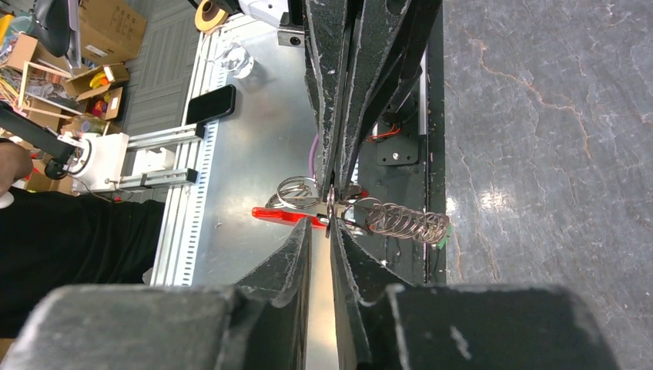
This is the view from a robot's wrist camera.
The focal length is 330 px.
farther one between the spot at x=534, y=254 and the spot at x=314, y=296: The spot at x=314, y=296.
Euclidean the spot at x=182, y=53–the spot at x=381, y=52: 262.6 cm.
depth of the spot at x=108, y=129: 241.2 cm.
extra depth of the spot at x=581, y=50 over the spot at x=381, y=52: 34.8 cm.
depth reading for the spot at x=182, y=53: 236.2 cm.
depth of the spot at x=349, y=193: 16.0 cm.
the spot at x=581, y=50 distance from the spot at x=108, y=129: 276.1 cm.
